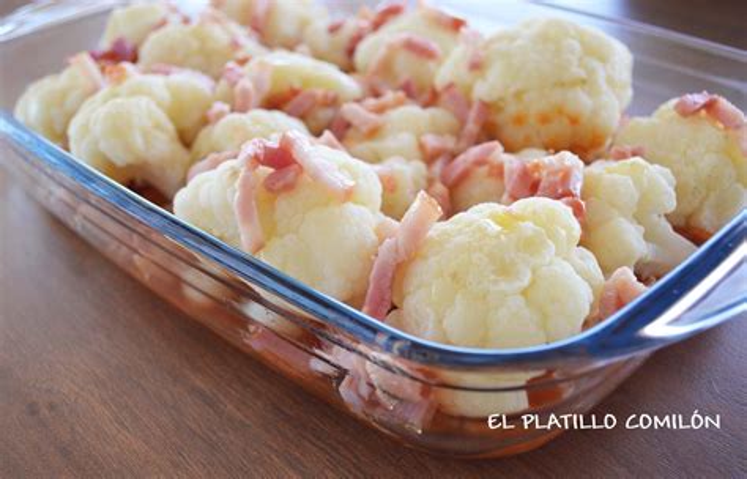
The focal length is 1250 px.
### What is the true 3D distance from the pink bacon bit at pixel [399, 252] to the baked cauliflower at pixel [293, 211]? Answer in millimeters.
41 millimeters

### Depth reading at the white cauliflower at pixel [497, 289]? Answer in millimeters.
399 millimeters

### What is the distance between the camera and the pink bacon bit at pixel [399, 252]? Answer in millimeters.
416 millimeters

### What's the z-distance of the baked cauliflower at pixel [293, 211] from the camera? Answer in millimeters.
429 millimeters

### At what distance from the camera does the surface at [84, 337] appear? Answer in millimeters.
498 millimeters

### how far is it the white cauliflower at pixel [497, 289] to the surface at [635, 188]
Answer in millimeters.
84 millimeters

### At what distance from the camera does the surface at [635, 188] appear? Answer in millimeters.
451 millimeters

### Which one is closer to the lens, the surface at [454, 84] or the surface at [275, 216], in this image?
The surface at [275, 216]

